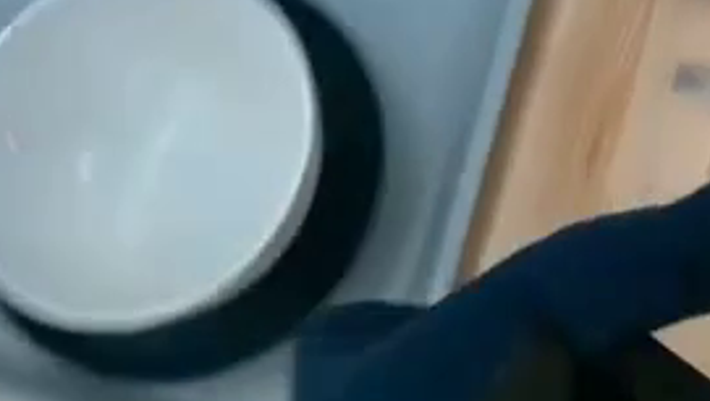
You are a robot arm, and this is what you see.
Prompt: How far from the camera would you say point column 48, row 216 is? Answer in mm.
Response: 391 millimetres or so.

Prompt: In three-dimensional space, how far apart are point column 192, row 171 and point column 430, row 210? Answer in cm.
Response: It comes to 12.0 centimetres.

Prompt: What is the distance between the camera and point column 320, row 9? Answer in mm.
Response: That's 409 millimetres.

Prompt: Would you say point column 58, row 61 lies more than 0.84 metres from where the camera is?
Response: No

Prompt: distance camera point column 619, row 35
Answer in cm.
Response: 39.3 centimetres or so.

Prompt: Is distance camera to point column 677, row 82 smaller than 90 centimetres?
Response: Yes

